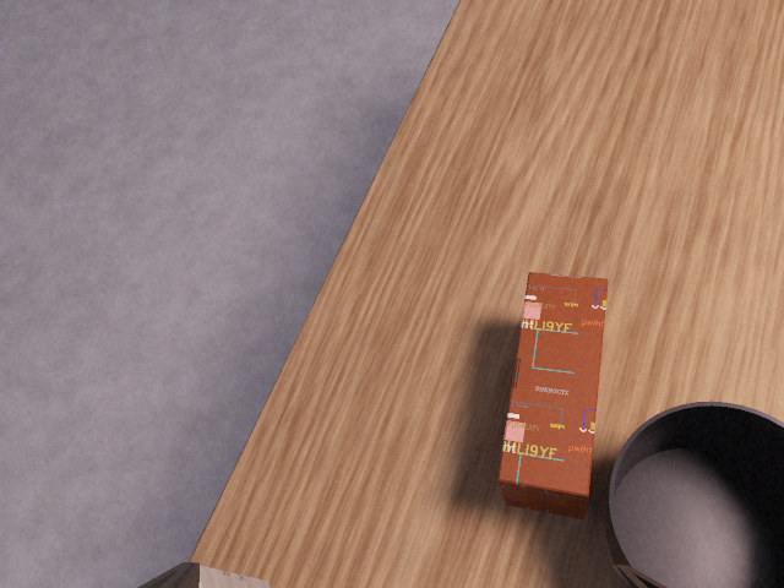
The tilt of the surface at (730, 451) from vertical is 4°.
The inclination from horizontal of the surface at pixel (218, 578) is 90°.
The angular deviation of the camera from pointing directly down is 31°.
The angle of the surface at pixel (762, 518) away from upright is 90°.
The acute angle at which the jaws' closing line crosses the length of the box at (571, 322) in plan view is 78°.
